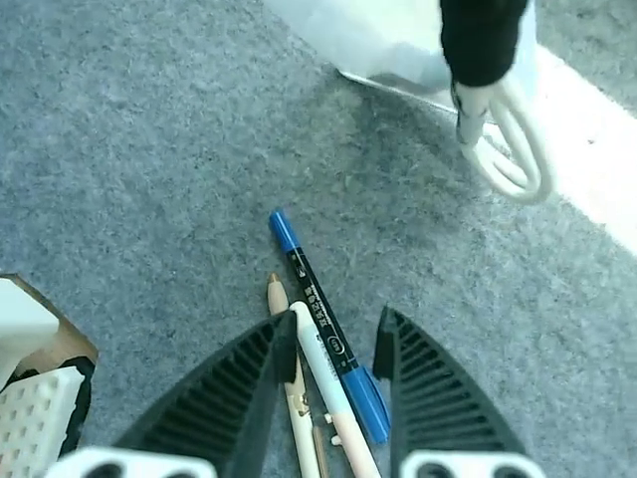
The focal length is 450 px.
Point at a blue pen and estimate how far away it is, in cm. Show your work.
Pixel: (359, 383)
Opposite edges: (281, 210), (384, 441)
Span in the image = sqrt((384 - 281)**2 + (441 - 210)**2) = 253 px
True span ~ 14.0 cm
Distance from the camera = focal length * true span / span in the image = 450 * 14.0 / 253 = 24.9 cm
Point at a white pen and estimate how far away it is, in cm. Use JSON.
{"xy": [350, 435], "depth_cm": 23.6}
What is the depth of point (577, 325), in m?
0.257
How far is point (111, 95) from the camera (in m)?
0.289
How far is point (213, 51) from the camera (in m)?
0.295
